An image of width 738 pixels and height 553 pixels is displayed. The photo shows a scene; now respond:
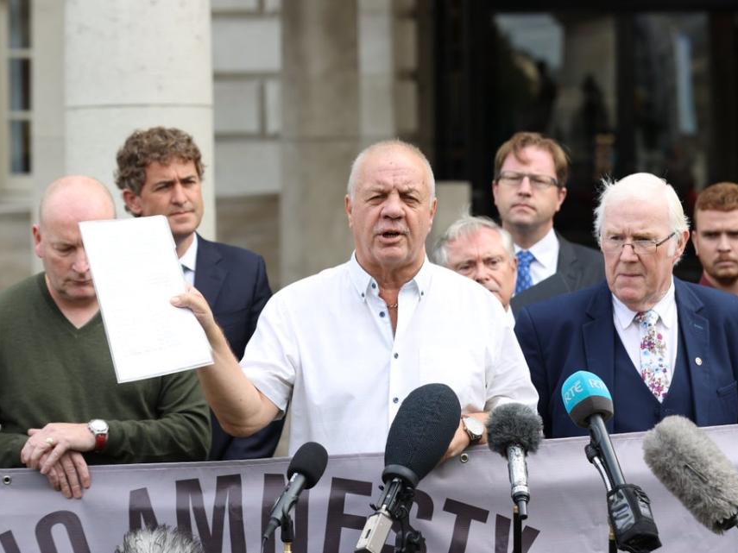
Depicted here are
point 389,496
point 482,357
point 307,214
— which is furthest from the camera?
point 307,214

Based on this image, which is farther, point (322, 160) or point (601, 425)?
point (322, 160)

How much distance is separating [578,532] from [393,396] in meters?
0.82

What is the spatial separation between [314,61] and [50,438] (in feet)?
32.5

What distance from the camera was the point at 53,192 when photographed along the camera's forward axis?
17.3 feet

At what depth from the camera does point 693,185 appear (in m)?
15.4

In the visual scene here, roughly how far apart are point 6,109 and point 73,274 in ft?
45.2

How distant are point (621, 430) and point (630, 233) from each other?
71 centimetres

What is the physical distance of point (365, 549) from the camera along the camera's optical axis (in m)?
3.44

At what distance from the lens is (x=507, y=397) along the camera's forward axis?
500 cm

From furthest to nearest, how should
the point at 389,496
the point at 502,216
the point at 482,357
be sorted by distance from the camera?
the point at 502,216, the point at 482,357, the point at 389,496

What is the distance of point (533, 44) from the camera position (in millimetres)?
15100

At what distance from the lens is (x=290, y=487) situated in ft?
12.1

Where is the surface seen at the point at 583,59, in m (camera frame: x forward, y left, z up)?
(15.01, -2.21, 2.24)

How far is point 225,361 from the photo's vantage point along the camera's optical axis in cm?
447

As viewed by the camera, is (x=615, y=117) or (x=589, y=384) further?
(x=615, y=117)

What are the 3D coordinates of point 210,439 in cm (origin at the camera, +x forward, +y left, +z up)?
(535, 58, -60)

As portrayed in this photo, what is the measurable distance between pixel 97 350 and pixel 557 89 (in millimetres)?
10651

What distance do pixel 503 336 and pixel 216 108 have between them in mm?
11725

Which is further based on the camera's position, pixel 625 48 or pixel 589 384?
pixel 625 48

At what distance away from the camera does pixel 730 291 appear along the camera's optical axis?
6.99 m

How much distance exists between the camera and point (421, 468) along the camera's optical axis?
3.84m

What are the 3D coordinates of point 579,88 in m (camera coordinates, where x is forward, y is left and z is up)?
(15.14, -2.18, 1.95)
